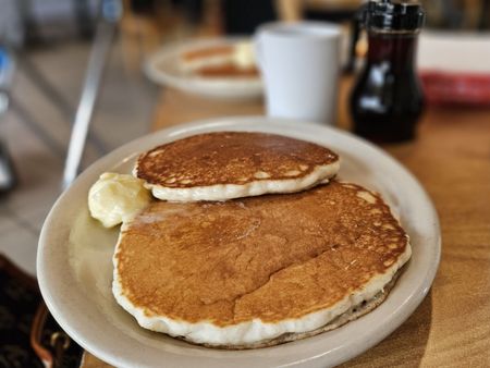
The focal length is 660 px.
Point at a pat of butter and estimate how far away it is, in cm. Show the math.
Position in the image: (117, 198)
Edges: (88, 207), (147, 189)
Size in pixels = sqrt((147 - 88)^2 + (207 - 189)^2) = 62 px
Physical size: about 4.4 cm
Distance = focal length * physical size / size in pixels = 660 * 4.4 / 62 = 46.8 cm
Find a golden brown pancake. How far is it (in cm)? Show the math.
Position in the image: (257, 265)
Edges: (113, 284), (407, 243)
Size in pixels = sqrt((407 - 113)^2 + (284 - 243)^2) = 297 px
Physical size: about 19.4 cm
Distance = focal length * physical size / size in pixels = 660 * 19.4 / 297 = 43.1 cm
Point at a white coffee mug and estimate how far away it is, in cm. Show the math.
Position in the image: (299, 69)
Edges: (291, 23), (309, 121)
Size in pixels = sqrt((309 - 291)^2 + (121 - 23)^2) = 100 px
Physical size: about 9.8 cm
Distance = focal length * physical size / size in pixels = 660 * 9.8 / 100 = 64.7 cm
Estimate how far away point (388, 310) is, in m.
0.40
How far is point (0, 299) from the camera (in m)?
0.58
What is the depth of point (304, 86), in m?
0.64
